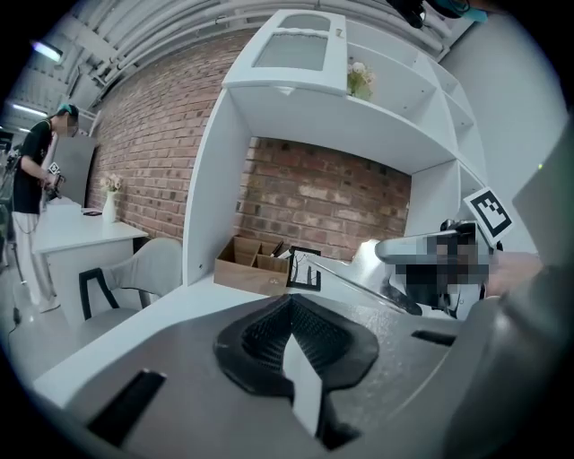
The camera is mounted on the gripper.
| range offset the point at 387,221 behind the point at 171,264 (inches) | 3 |
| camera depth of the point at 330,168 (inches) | 21 |
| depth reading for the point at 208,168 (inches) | 11 |
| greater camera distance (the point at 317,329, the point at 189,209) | point at 189,209 |
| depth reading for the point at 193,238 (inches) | 11 |
